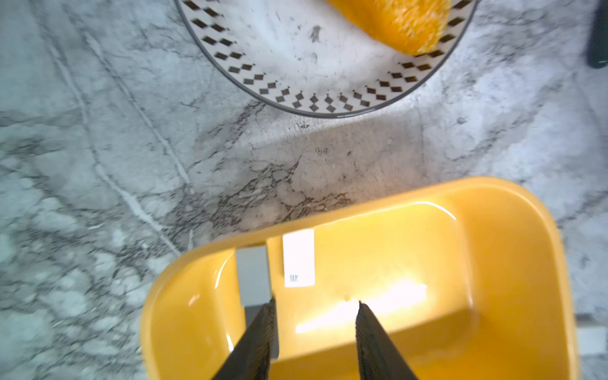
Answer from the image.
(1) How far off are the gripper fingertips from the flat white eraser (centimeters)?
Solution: 7.2
